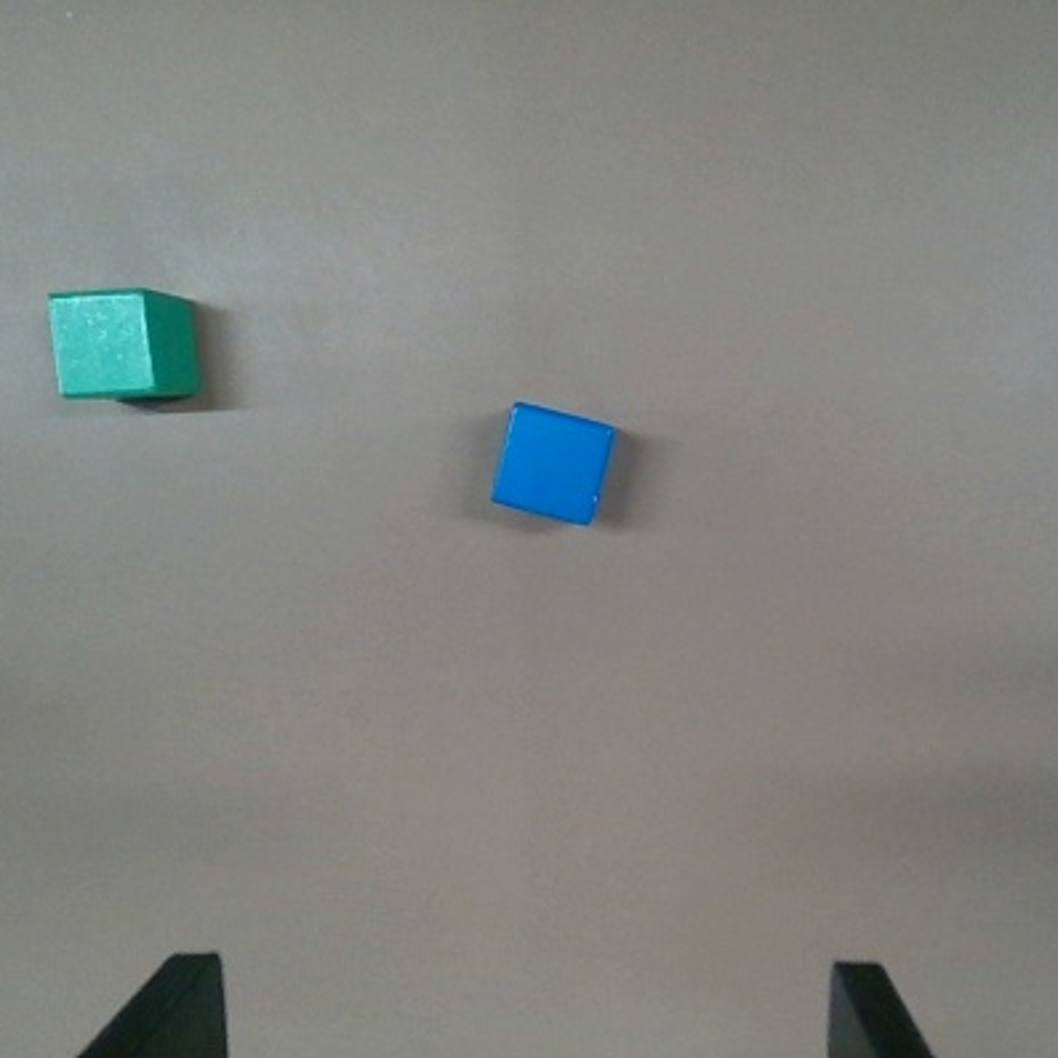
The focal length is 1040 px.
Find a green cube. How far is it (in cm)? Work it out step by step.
Location: (123, 339)
Endpoints: (54, 343), (195, 343)
Size in the image = 195 - 54 = 141 px
True size ≈ 6.6 cm
Depth = focal length · true size / size in the image = 1040 · 6.6 / 141 = 48.7 cm
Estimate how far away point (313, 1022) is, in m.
0.608
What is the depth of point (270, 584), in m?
0.563
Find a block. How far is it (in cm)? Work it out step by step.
Location: (555, 454)
Endpoints: (503, 451), (603, 477)
Size in the image = √((603 - 503)² + (477 - 451)²) = 103 px
True size ≈ 5.0 cm
Depth = focal length · true size / size in the image = 1040 · 5.0 / 103 = 50.5 cm
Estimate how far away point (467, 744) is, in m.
0.573
